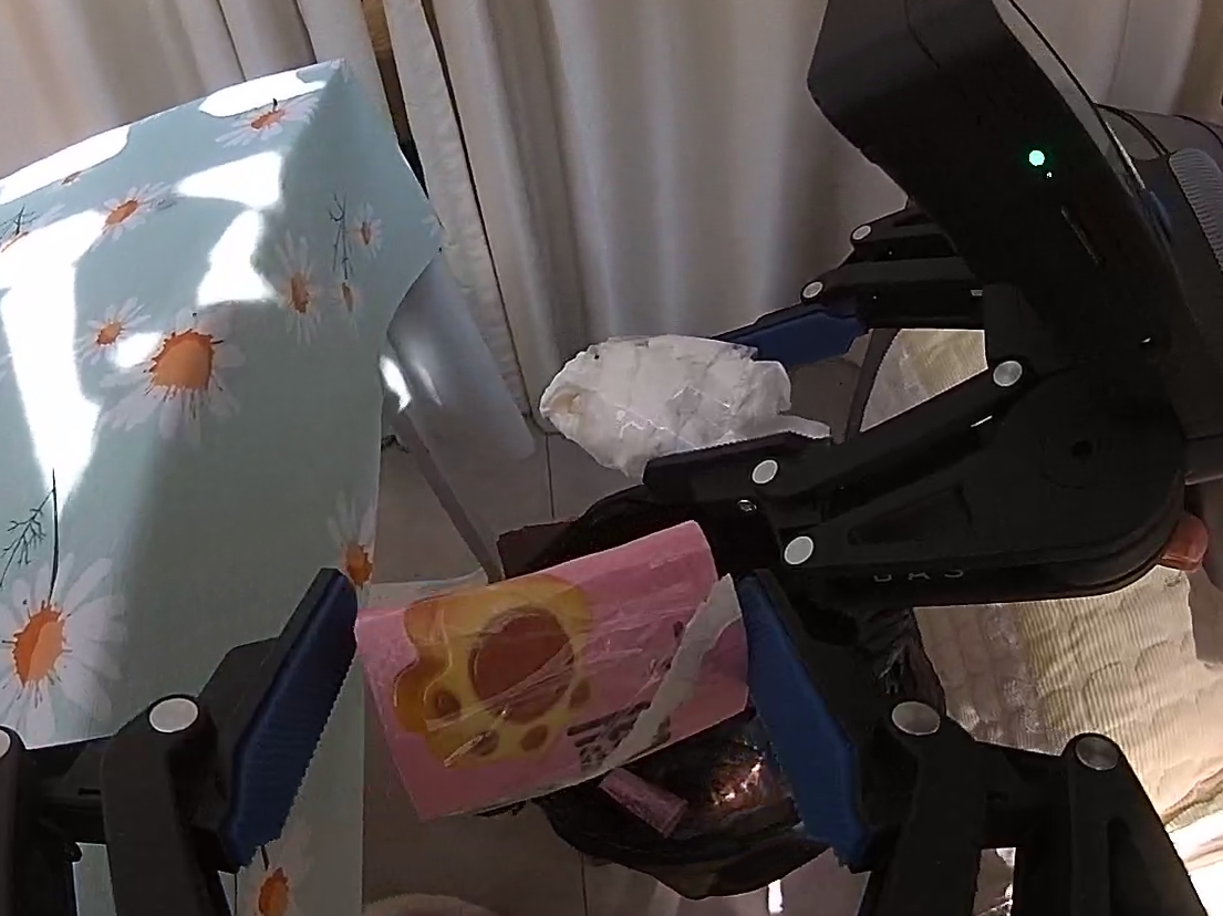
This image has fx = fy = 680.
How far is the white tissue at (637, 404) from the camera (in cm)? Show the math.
Physical size ≈ 7.3 cm
Opposite edges: (552, 423), (785, 373)
Apparent size = √((785 - 552)² + (423 - 373)²) = 238 px
Depth = focal length × physical size / apparent size = 680 × 7.3 / 238 = 20.9 cm
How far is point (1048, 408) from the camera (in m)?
0.104
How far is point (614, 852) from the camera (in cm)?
34.3
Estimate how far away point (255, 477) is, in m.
0.234
